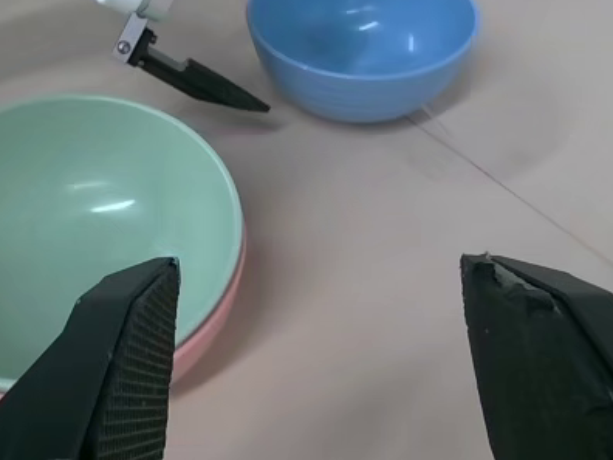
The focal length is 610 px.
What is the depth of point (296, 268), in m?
0.30
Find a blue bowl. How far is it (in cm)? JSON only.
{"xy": [364, 37], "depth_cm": 39.4}
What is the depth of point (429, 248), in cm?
31.0
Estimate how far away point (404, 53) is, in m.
0.40
